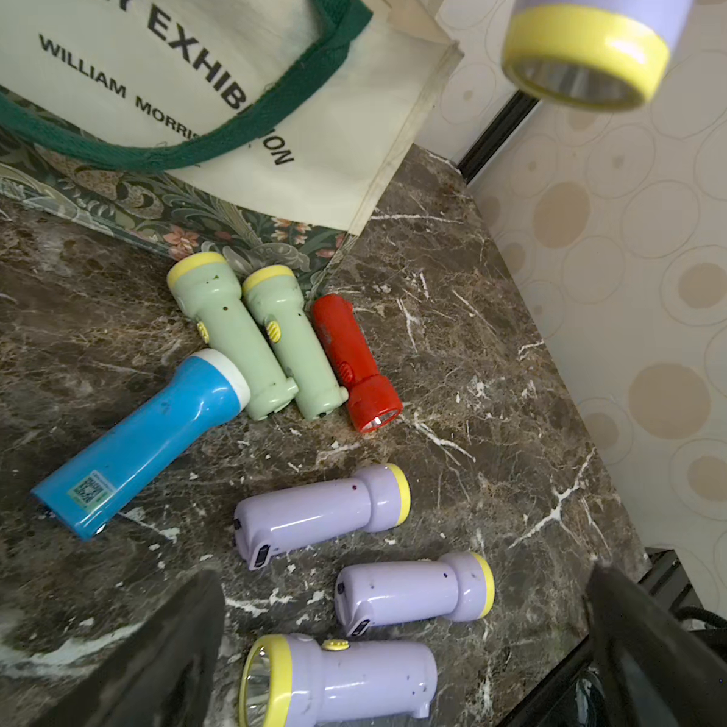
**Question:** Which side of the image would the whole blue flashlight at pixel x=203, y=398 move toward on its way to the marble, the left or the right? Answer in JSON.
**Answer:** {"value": "left"}

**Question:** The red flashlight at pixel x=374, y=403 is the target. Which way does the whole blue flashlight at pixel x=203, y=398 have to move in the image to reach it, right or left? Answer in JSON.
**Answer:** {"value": "right"}

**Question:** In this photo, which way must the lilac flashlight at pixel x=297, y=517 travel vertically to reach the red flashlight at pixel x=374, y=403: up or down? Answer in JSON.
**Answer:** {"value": "up"}

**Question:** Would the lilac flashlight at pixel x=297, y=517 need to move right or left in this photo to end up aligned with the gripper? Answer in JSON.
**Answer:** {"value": "right"}

